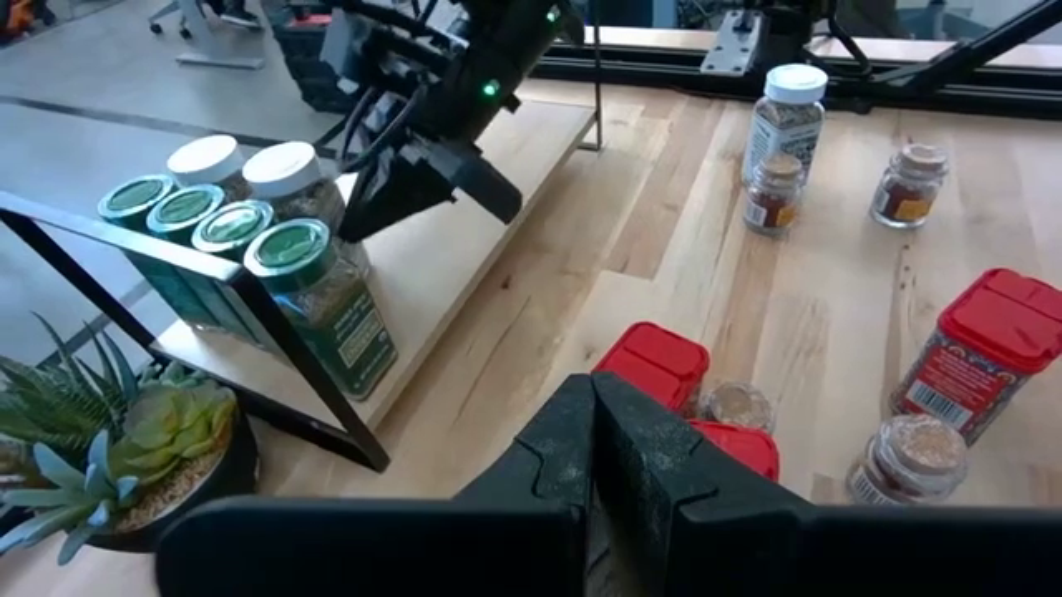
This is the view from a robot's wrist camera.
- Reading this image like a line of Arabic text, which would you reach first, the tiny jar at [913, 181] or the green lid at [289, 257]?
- the tiny jar
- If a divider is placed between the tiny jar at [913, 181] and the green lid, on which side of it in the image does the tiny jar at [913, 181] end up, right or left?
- right
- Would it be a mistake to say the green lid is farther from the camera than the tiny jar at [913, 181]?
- yes
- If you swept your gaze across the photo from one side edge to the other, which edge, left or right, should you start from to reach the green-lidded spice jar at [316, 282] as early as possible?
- left
